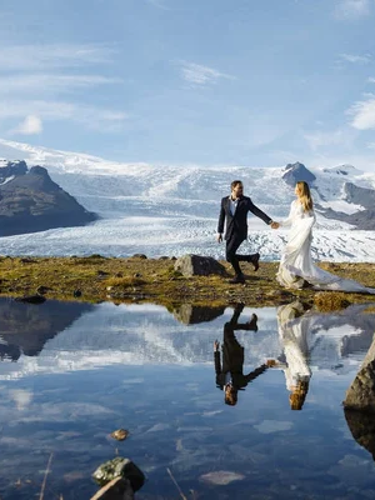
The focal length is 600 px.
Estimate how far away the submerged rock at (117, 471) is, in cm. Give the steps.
Edges: (93, 472), (145, 480)
Real size: about 34.5 cm
Size in pixels = sqrt((145 - 93)^2 + (480 - 472)^2) = 53 px
Distance = focal length * real size / size in pixels = 600 * 34.5 / 53 = 390.6 cm
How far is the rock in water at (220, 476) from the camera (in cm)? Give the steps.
Edges: (200, 477), (244, 477)
Real size: about 30.6 cm
Size in pixels = 244 - 200 = 44 px
Distance = focal length * real size / size in pixels = 600 * 30.6 / 44 = 417.3 cm
